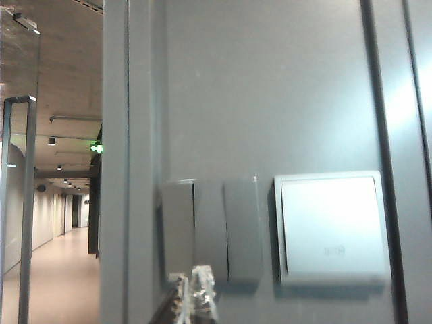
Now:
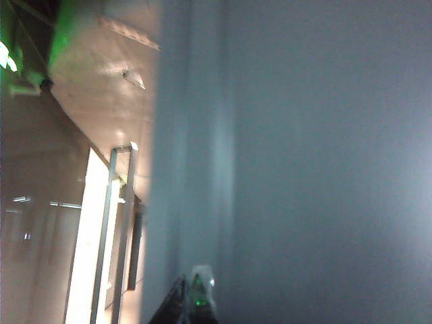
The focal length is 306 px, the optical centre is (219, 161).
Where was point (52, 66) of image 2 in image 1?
out of view
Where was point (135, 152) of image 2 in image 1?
[33, 102]
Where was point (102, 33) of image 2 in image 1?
out of view
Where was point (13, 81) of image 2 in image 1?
out of view
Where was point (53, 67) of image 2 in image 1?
out of view
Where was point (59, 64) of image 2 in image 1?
out of view
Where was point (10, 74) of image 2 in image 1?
out of view
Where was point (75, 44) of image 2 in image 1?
out of view
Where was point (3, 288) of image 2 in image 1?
out of view
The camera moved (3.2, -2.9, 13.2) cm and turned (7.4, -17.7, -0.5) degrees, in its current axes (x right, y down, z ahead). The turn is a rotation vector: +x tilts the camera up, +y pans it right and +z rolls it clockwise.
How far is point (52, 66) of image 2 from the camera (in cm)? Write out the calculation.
In image 1: out of view, so can't triangulate
Estimated depth ≈ 221.4 cm
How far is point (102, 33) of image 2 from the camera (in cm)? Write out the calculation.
In image 1: out of view, so can't triangulate
Estimated depth ≈ 179.8 cm
